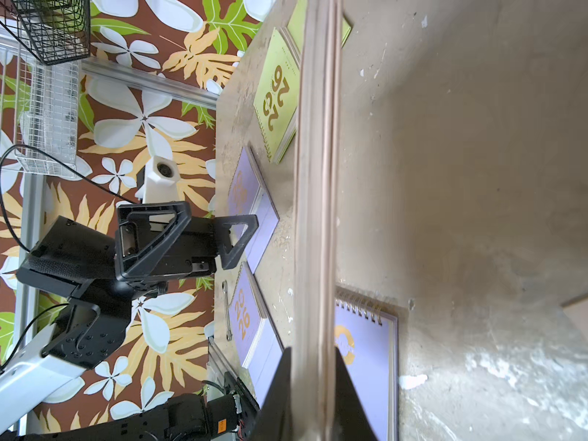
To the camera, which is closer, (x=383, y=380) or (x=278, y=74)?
(x=383, y=380)

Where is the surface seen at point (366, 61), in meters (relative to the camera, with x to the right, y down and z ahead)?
(0.079, -0.160, 0.261)

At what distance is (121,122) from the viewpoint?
737 mm

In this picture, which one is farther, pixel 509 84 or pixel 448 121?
pixel 448 121

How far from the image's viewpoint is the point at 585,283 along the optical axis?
123mm

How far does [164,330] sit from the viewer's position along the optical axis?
765 mm

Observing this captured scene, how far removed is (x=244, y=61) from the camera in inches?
23.49

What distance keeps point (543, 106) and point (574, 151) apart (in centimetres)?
3.1

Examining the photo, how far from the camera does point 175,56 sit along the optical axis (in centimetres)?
68.1

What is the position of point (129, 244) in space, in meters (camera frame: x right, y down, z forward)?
(-0.155, 0.021, 0.245)

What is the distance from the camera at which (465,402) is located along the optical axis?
172 millimetres

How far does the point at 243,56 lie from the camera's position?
60.7 centimetres

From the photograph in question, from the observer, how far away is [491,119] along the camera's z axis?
16.2cm

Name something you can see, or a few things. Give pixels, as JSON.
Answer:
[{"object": "pale pink spiral-bound desk calendar", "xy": [316, 190]}]

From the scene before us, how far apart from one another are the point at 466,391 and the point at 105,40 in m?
0.905

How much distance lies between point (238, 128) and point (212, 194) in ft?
1.013

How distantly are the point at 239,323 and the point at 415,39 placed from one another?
527mm

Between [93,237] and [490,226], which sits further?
[93,237]
